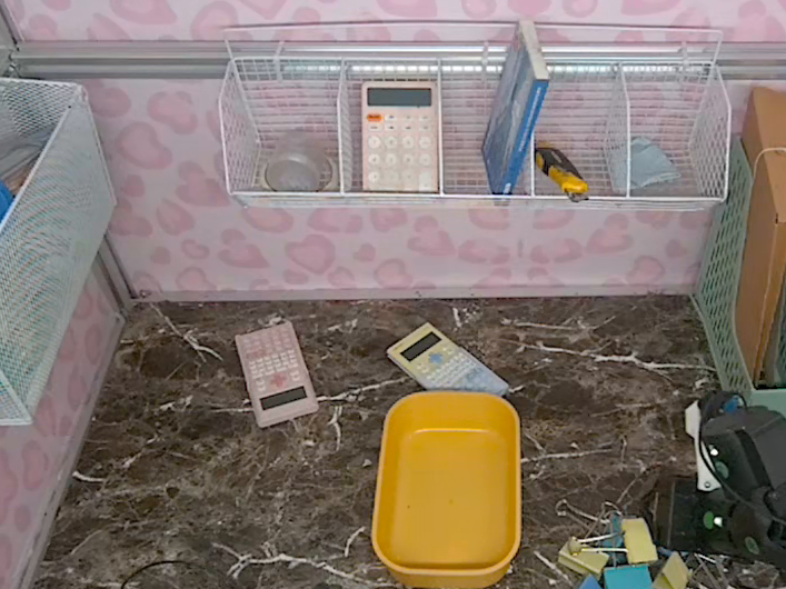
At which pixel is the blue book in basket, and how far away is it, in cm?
(517, 109), 88.8 cm
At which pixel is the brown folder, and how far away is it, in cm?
(777, 193), 85.5 cm
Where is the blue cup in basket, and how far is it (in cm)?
(639, 165), 103.4 cm
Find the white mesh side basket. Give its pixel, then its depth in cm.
(49, 143), 83.7 cm
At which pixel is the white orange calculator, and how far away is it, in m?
(399, 143), 0.963 m
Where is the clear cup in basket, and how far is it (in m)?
(287, 173), 0.980 m
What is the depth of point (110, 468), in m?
1.049
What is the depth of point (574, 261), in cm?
123.7
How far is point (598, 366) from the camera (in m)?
1.146
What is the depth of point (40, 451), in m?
1.070
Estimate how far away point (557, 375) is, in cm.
114.0
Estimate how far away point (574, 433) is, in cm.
107.4
